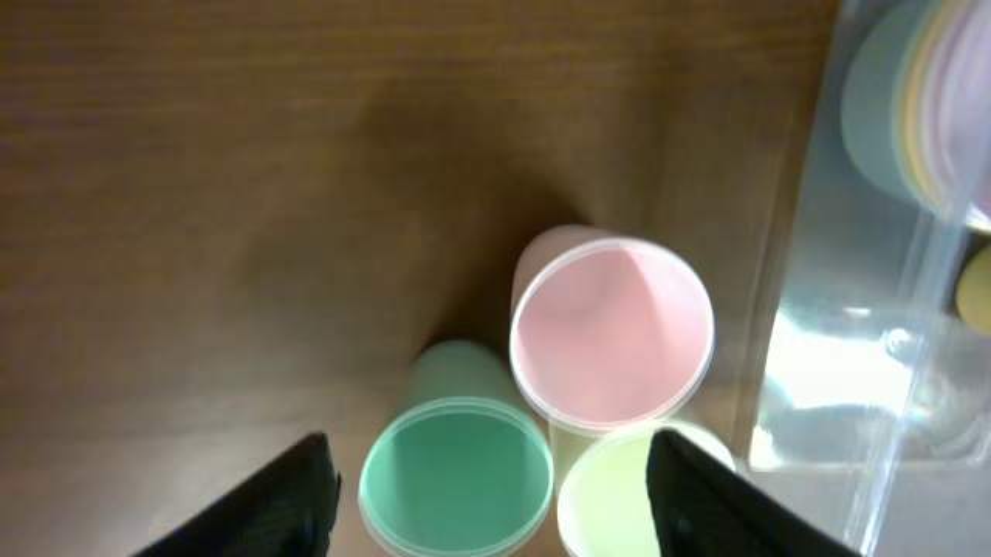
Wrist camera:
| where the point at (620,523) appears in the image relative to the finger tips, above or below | below |
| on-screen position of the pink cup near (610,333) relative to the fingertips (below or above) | above |
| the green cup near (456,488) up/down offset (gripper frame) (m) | 0.11 down |
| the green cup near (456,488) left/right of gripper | left |
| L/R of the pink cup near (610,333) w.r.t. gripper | right |
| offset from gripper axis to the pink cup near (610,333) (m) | 0.06 right and 0.06 down |
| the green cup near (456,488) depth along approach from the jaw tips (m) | 0.09 |
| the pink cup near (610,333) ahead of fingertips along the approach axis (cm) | 14 |
